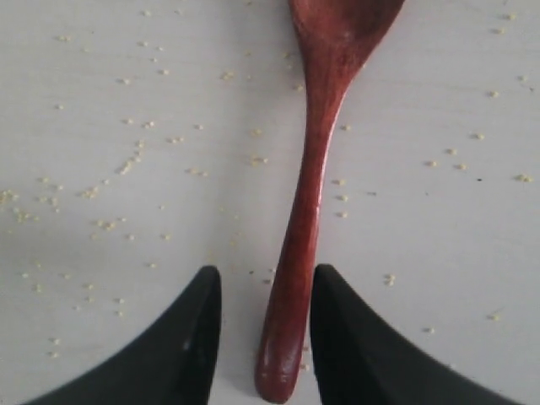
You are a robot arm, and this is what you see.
alignment move for the wooden spoon located at (338, 31)? Measure in m.
0.02 right / 0.07 up
How far ahead along the tool axis is the wooden spoon located at (338, 31) from the TCP? Measure in m.
0.04
